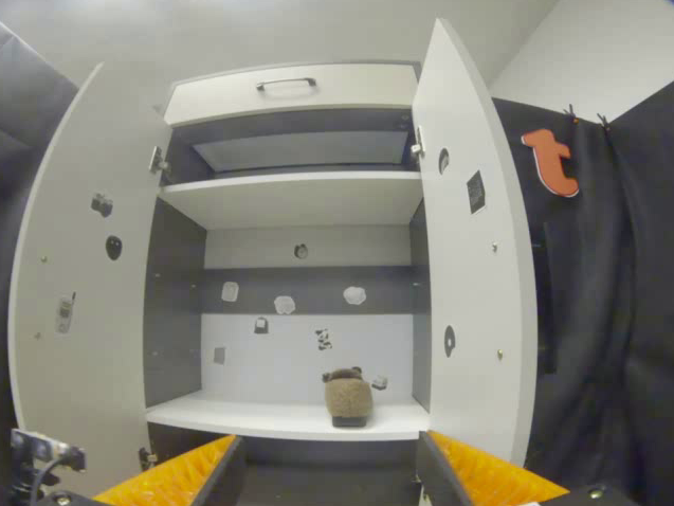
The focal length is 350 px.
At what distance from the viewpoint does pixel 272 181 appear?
588 millimetres

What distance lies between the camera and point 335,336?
2.451 feet

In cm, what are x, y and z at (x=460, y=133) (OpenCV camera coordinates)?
(13.8, -15.6, 34.4)

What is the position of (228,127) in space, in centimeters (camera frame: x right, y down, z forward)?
(-22.3, -30.7, 64.6)

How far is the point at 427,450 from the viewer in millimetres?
118

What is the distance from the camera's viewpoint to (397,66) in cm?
64.1

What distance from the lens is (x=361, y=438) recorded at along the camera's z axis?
17.05 inches

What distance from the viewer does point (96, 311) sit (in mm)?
374

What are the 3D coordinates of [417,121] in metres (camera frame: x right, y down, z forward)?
(0.143, -0.271, 0.555)

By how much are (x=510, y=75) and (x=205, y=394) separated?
240.6 cm

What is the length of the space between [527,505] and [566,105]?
172.1 cm

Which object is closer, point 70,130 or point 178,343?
point 70,130

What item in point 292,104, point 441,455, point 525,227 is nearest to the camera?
point 441,455

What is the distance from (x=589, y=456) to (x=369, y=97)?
1.358 meters

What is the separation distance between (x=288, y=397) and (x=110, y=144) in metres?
0.687

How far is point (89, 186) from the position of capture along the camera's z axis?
360 millimetres

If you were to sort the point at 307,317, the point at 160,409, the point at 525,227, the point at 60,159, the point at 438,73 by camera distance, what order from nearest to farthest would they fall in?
the point at 525,227 < the point at 60,159 < the point at 438,73 < the point at 160,409 < the point at 307,317

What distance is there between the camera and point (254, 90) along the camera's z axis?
621 mm

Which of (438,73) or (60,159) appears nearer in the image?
(60,159)

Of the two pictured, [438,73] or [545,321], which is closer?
[438,73]

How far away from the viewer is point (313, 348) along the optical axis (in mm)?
741

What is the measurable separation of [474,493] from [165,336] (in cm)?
64.6

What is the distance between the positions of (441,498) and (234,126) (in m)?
0.735
